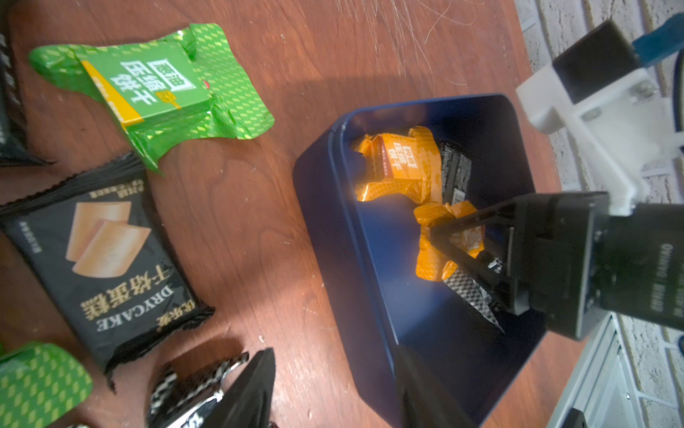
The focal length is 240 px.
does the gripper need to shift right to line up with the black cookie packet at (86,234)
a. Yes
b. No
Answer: b. No
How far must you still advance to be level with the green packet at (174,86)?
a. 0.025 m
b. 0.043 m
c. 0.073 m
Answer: c. 0.073 m
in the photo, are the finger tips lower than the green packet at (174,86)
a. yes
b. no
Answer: a. yes
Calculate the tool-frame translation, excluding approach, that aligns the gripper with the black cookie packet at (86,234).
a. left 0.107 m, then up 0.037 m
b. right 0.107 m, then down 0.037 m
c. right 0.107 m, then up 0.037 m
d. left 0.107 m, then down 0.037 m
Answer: a. left 0.107 m, then up 0.037 m
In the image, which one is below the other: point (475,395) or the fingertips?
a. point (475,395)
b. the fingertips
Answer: a. point (475,395)
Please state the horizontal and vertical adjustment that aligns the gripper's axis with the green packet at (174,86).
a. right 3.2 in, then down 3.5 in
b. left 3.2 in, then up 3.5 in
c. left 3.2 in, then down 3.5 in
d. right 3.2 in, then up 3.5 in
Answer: b. left 3.2 in, then up 3.5 in
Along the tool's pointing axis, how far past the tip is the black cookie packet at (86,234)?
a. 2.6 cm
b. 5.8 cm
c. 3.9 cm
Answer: a. 2.6 cm
